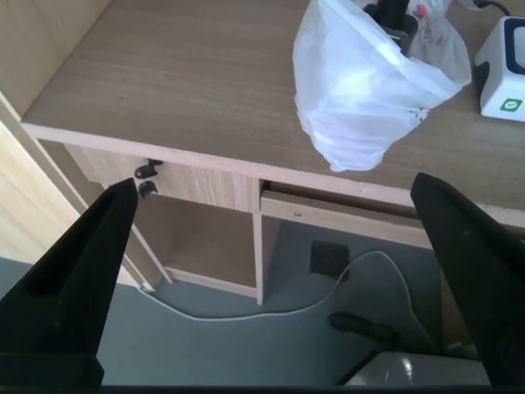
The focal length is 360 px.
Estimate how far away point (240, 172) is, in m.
0.39
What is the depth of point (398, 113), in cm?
30.9
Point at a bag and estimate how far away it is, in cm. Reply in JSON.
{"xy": [370, 81], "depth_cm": 27.8}
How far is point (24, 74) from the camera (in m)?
0.43
